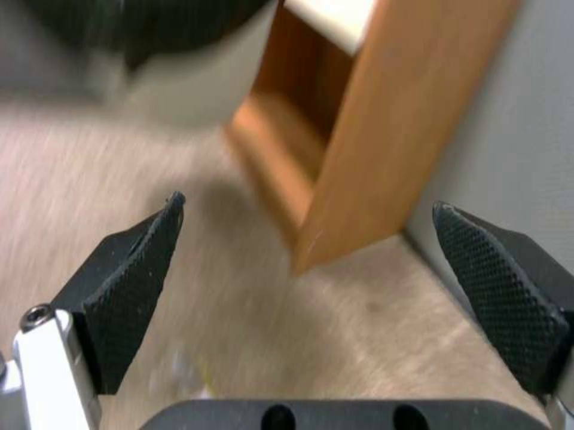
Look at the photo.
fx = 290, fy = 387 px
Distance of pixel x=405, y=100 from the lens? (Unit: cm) 40.9
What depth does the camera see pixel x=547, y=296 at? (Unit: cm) 7.1
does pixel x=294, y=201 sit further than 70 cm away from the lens no
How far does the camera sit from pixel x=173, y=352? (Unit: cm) 36.1
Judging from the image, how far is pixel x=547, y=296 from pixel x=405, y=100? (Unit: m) 0.378
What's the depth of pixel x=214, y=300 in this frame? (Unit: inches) 16.7
